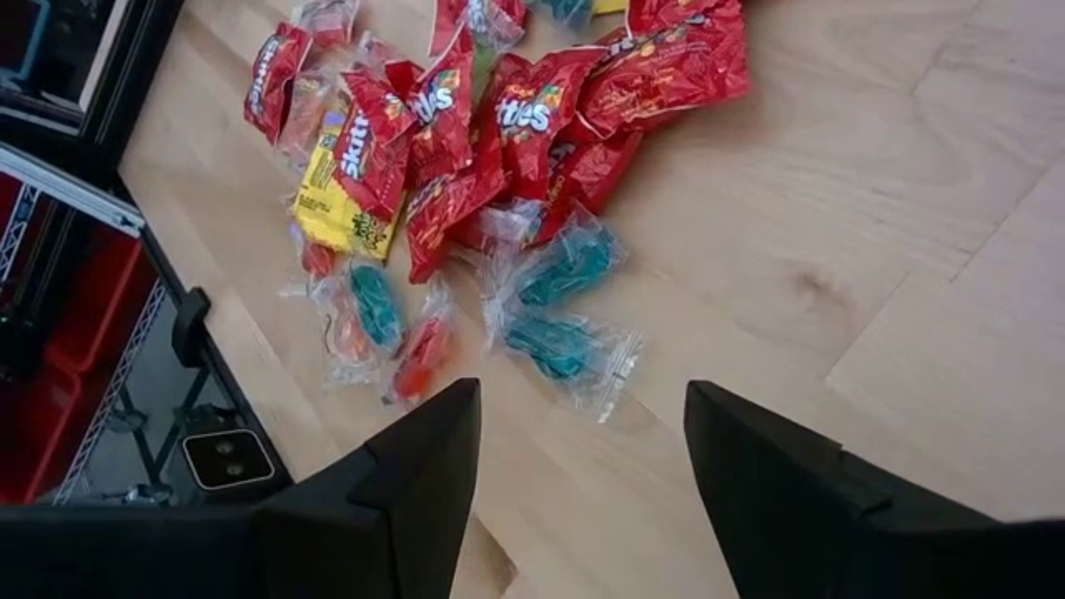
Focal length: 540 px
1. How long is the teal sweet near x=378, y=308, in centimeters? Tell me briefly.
5.3 centimeters or so.
